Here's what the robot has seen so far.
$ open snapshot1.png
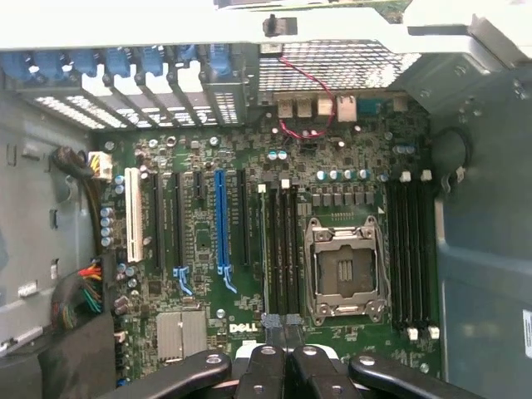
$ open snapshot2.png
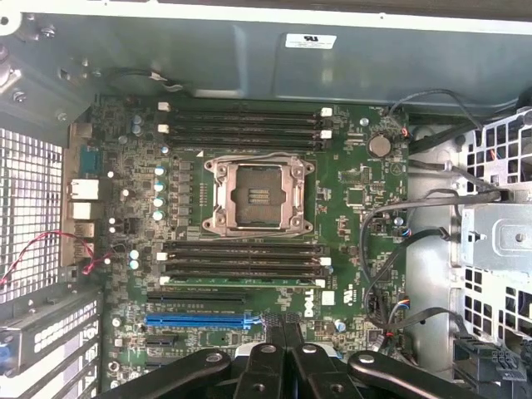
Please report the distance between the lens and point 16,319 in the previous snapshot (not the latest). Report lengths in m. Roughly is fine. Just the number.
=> 0.21
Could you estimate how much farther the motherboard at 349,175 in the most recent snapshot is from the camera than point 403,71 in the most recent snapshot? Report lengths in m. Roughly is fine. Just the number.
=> 0.07
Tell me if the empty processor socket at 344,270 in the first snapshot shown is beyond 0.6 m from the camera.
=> No.
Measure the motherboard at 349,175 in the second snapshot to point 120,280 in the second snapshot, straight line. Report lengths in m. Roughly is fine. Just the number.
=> 0.24
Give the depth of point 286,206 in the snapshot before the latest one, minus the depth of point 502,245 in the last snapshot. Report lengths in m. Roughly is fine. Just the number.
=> 0.08
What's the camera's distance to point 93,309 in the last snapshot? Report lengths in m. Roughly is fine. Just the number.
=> 0.29
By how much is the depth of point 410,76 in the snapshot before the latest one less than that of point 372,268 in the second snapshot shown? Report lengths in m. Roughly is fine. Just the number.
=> 0.06
